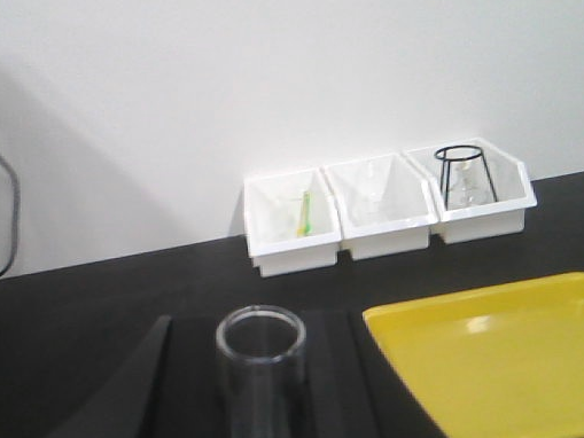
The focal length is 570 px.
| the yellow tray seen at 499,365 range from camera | 67 centimeters. |
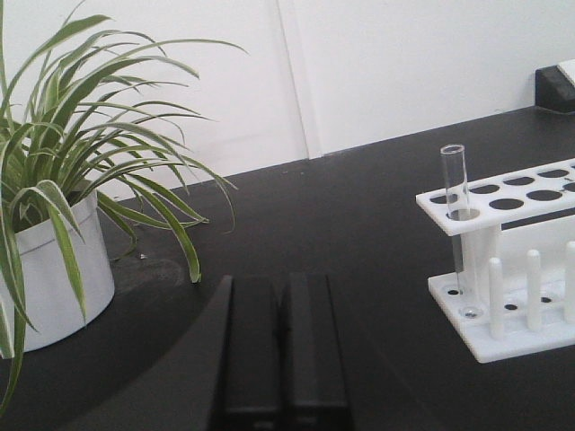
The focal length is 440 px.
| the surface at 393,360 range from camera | 35 centimeters. |
